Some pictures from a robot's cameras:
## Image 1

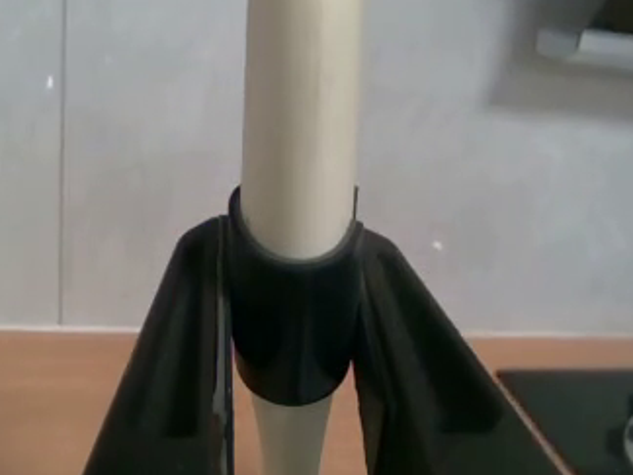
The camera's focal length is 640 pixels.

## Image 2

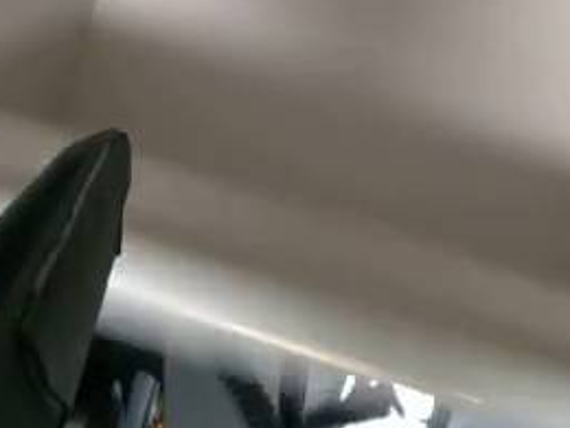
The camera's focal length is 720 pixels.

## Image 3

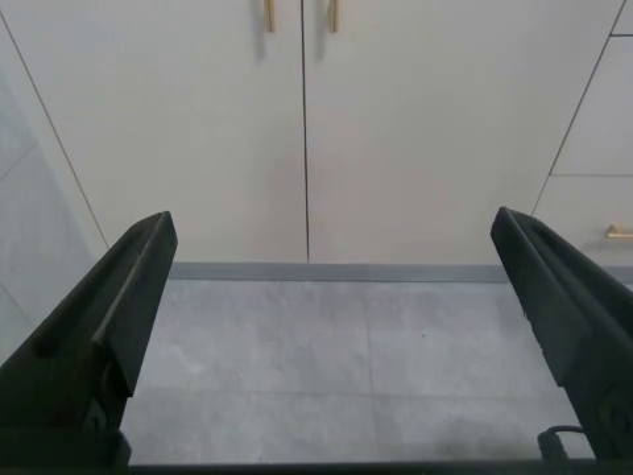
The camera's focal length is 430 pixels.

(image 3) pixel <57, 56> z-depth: 61.9 centimetres.
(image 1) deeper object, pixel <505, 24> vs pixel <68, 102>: Pixel <505, 24>.
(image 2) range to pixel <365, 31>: 39.7 centimetres.
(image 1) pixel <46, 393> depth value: 57.5 centimetres.
